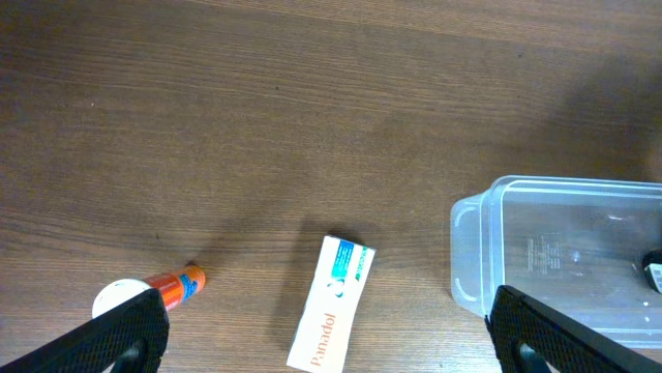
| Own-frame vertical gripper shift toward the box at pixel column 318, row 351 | down |
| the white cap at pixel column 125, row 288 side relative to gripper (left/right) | left |
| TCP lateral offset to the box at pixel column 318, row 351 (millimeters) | left by 12 |
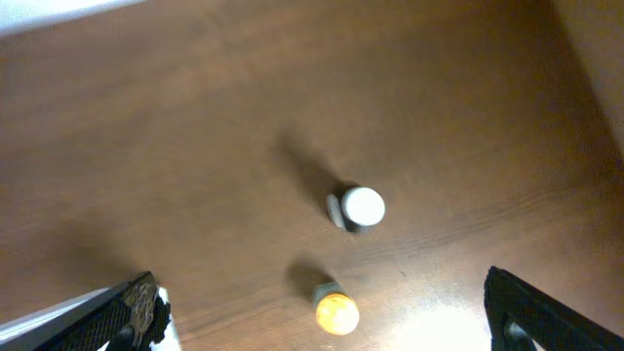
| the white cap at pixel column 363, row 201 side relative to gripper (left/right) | right |
